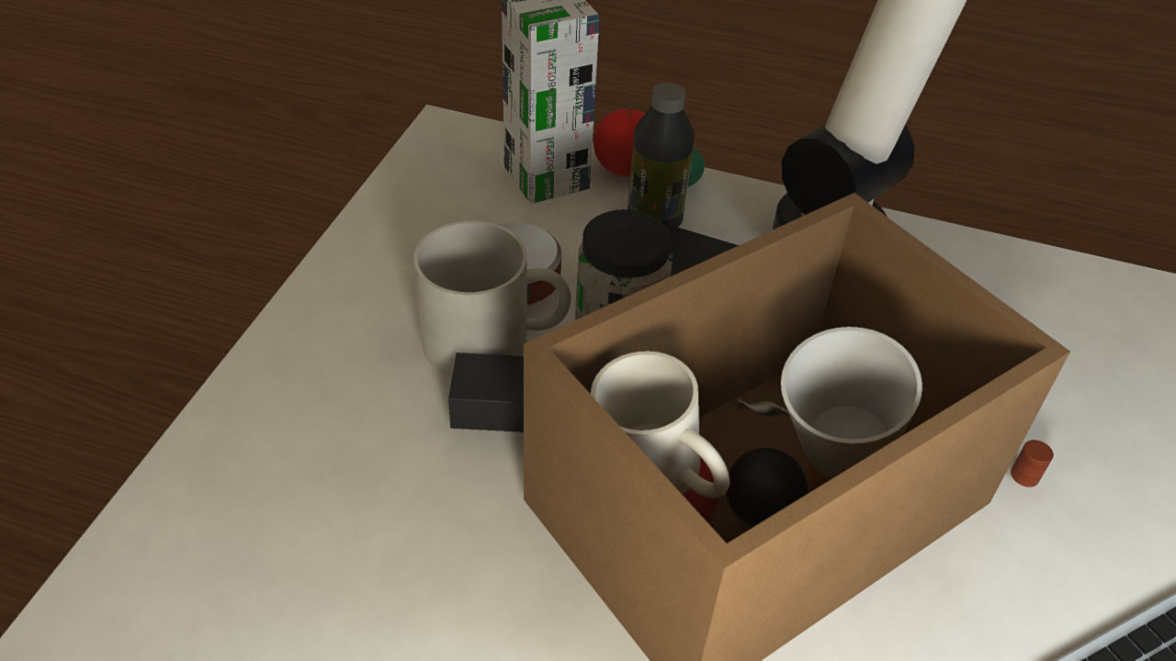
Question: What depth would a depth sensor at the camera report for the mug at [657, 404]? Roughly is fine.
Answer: 74 centimeters

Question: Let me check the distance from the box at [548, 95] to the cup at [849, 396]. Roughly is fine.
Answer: 40 centimeters

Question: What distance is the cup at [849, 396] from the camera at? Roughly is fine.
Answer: 76 centimeters

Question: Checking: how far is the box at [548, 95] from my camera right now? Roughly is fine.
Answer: 97 centimeters

